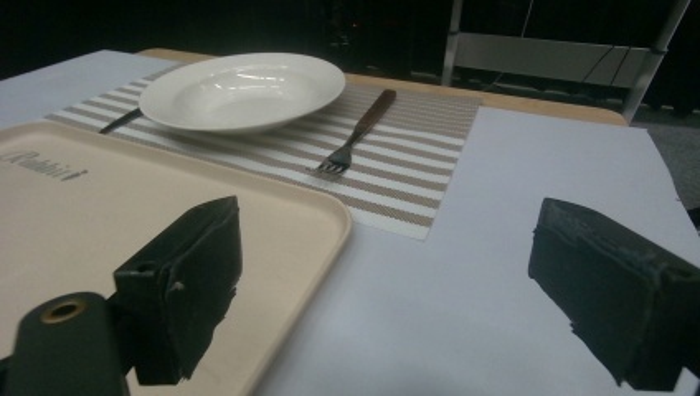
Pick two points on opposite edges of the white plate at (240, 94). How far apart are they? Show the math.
Physical size ≈ 20.6 cm
Edges: (139, 101), (344, 86)
Apparent size = √((344 - 139)² + (101 - 86)²) = 206 px
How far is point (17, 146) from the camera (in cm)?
35.1
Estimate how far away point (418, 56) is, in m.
2.089
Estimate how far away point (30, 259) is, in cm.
23.3
